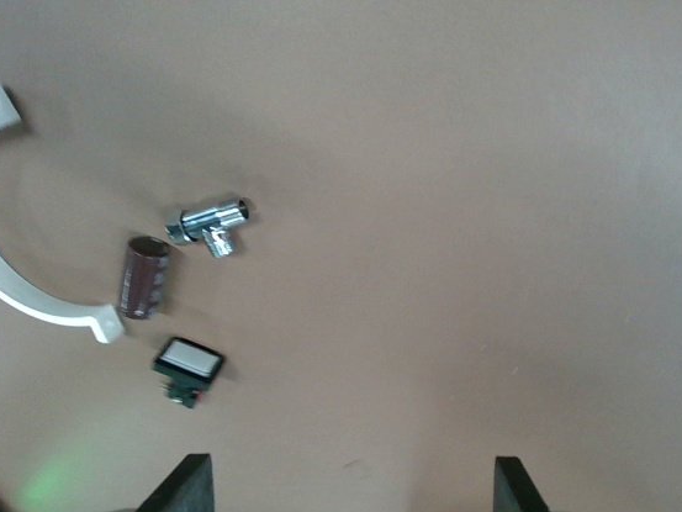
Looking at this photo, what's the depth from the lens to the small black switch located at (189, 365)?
Its depth is about 39.3 cm.
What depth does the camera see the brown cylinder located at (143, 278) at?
Close to 36.1 cm.
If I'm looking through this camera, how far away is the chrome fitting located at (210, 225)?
34.3 cm from the camera.
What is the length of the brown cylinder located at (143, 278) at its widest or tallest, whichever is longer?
It's 6.7 cm long.
